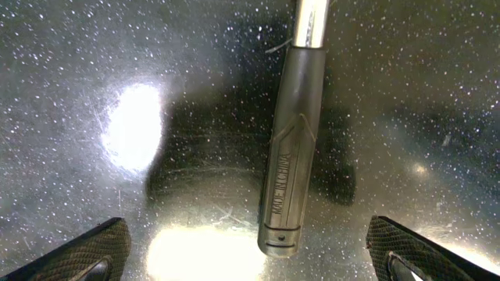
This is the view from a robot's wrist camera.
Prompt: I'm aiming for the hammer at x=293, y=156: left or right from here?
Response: right

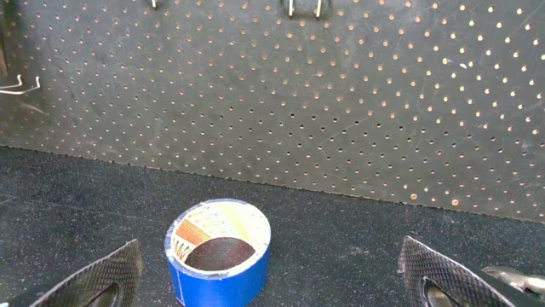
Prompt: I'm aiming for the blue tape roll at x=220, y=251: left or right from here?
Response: left

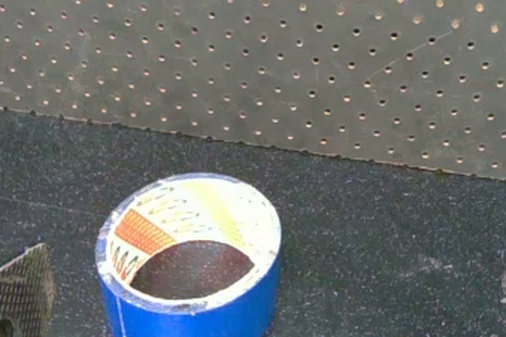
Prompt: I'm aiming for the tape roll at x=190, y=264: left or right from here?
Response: left

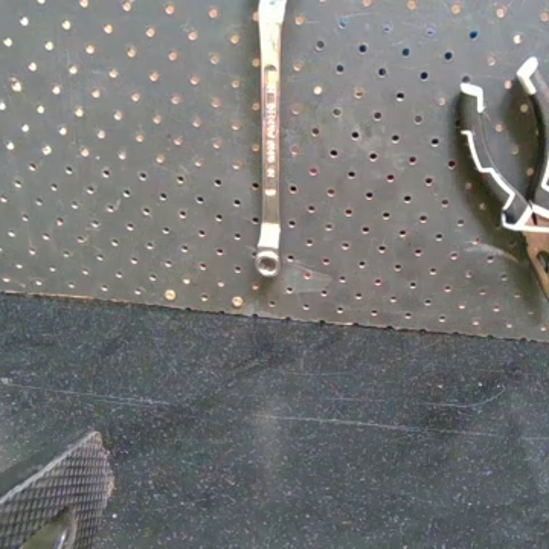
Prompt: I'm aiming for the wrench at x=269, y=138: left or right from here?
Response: left

